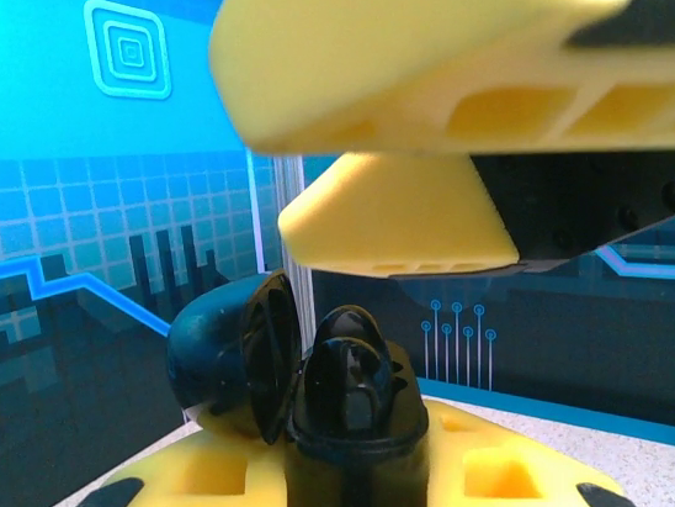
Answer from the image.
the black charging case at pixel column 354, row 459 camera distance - 5.9 centimeters.
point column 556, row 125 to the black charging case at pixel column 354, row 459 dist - 4.5 centimeters.
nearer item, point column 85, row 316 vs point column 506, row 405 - Point column 85, row 316.
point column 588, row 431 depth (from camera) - 62.3 centimeters.
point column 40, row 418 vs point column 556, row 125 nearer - Point column 556, row 125.
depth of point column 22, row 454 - 54.3 centimeters.
